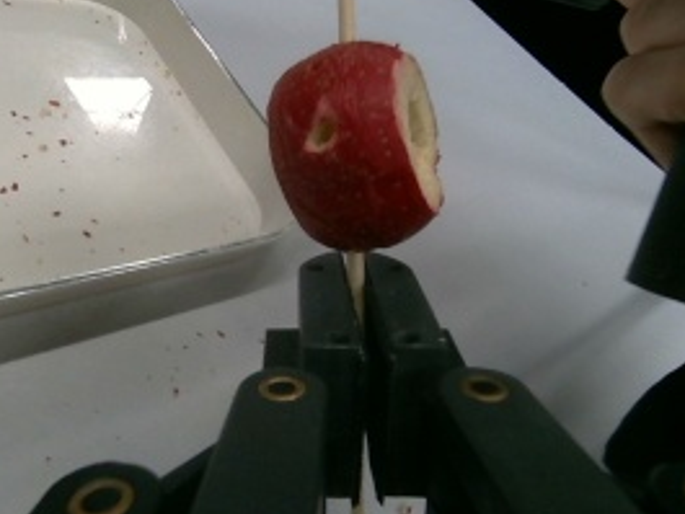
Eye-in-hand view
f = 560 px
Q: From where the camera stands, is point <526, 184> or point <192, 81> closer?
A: point <192, 81>
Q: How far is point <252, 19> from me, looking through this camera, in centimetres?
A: approx. 27.9 centimetres
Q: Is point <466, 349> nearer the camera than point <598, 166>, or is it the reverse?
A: point <466, 349>
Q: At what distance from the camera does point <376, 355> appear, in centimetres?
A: approx. 8.3 centimetres
